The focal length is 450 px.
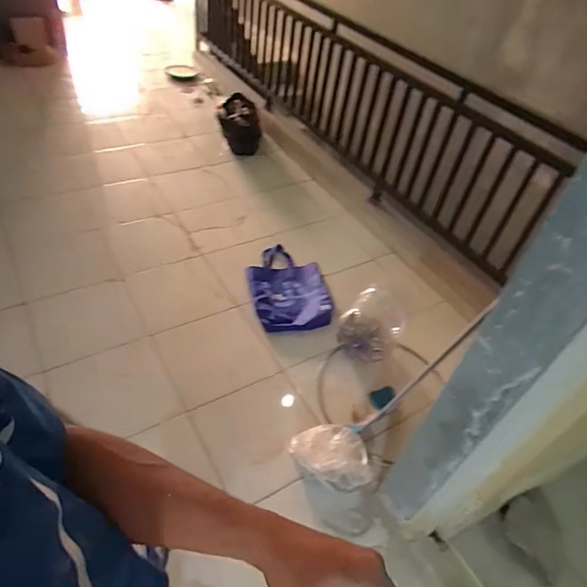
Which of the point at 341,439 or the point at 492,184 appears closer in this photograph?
the point at 341,439

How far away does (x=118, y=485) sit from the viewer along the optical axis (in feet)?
1.149

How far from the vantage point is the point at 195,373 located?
5.847ft

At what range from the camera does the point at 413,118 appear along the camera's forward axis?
2.358m

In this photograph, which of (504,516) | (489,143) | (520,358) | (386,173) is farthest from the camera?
(386,173)

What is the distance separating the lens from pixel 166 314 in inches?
85.71

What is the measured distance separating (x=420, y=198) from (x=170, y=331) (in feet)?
4.888

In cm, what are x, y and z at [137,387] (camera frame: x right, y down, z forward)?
(-59.2, 35.9, 169.8)

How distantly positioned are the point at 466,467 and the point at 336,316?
1097mm

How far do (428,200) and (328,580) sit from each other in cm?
223.6

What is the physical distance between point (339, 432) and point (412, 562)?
17.24 inches

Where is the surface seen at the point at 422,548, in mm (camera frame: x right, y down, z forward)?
(402, 792, 1385)

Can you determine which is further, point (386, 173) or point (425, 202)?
point (386, 173)

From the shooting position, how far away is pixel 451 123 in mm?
2107

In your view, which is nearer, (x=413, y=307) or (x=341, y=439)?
(x=341, y=439)

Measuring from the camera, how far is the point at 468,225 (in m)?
2.220

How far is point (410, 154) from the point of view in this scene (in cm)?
243.0

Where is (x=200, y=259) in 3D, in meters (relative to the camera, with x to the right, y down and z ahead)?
(-0.496, -0.179, 2.381)

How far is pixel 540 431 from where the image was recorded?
37.13 inches

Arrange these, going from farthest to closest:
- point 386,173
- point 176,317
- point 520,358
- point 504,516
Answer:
point 386,173 > point 176,317 > point 504,516 > point 520,358

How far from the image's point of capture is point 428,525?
52.81 inches

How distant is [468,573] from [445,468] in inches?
18.33

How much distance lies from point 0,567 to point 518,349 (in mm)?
839
